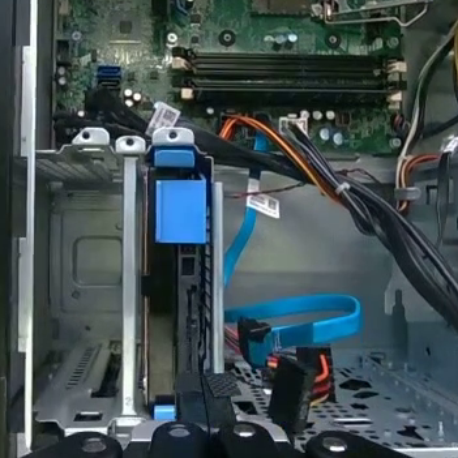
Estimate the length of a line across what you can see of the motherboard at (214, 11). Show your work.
Physical size ≈ 23.9 cm
Endpoints: (56, 8), (400, 16)
Apparent size = sqrt((400 - 56)^2 + (16 - 8)^2) = 344 px
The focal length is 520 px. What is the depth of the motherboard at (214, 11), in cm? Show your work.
Depth = focal length * physical size / apparent size = 520 * 23.9 / 344 = 36.1 cm
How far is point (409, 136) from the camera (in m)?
0.35
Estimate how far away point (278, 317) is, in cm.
25.8
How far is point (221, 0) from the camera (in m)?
0.36
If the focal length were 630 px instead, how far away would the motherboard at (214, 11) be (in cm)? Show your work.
Depth = focal length * physical size / apparent size = 630 * 23.9 / 344 = 43.8 cm
